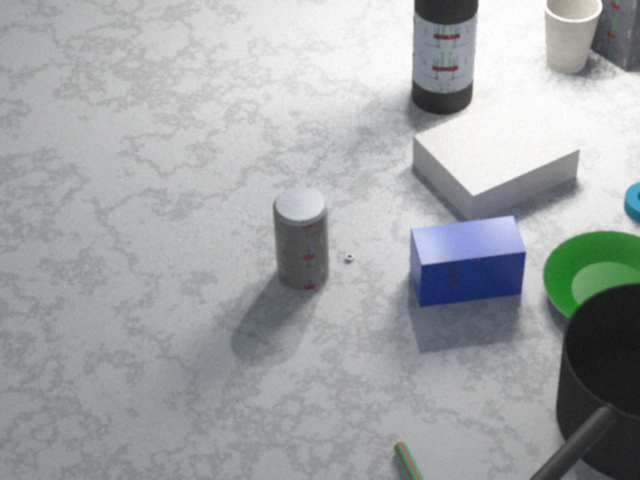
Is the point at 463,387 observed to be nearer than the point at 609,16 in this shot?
Yes

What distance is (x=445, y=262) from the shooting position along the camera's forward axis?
165.9 cm

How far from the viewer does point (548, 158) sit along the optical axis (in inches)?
71.80

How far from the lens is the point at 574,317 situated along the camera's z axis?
1.545m

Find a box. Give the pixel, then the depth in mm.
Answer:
(467, 261), 1663 mm

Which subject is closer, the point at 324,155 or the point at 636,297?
the point at 636,297

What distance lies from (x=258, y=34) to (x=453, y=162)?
0.447 meters

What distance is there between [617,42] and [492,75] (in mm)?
184

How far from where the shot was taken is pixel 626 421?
1447 millimetres

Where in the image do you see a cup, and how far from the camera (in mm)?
[569,32], 1964 mm

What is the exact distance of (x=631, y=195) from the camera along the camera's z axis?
1.814 meters

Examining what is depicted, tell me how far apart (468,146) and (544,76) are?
0.249 meters

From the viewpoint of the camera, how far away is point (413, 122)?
1958 millimetres

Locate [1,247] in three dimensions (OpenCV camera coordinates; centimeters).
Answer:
(-41.1, 1.0, 180.2)

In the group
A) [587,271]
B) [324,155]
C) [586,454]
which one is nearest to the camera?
[586,454]

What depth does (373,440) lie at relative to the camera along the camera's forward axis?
5.147 ft

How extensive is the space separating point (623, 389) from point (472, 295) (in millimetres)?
218

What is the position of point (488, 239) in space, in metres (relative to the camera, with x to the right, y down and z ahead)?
(0.203, -0.001, 1.684)

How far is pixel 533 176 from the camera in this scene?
5.966 feet
